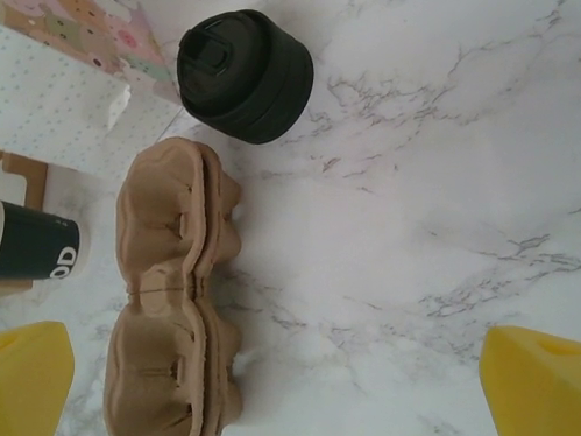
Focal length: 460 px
**Question:** Once the photo is flipped top to bottom, which side of the frame holds the carrier, right or left?
1: right
2: left
**Answer:** 2

**Question:** Suppose the carrier gets flicked horizontally so it leaves the picture as soon as possible. Does it go left or right?
1: right
2: left
**Answer:** 2

